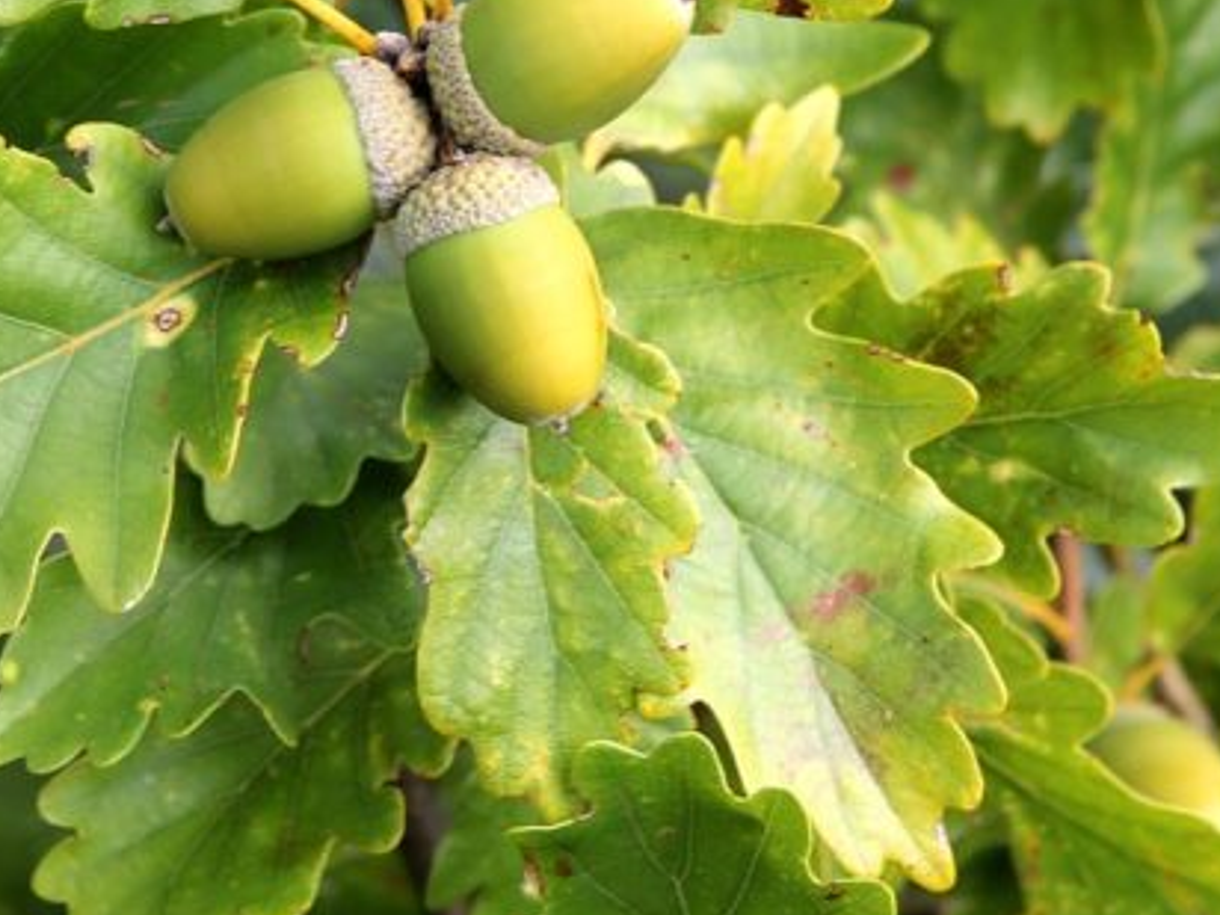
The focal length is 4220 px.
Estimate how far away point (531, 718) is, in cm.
37.5
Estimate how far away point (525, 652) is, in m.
0.374
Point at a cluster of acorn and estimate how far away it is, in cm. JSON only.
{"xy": [454, 167], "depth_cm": 36.9}
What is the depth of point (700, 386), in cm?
38.4
